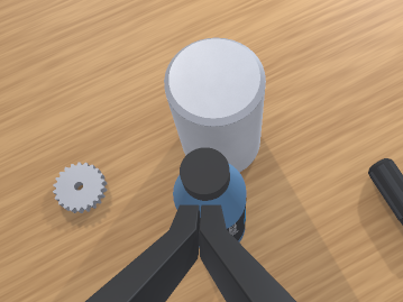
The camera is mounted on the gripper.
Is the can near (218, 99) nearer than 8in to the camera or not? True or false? false
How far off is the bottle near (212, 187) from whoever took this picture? approximately 10.0in
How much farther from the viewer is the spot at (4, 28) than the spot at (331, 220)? approximately 4.6in
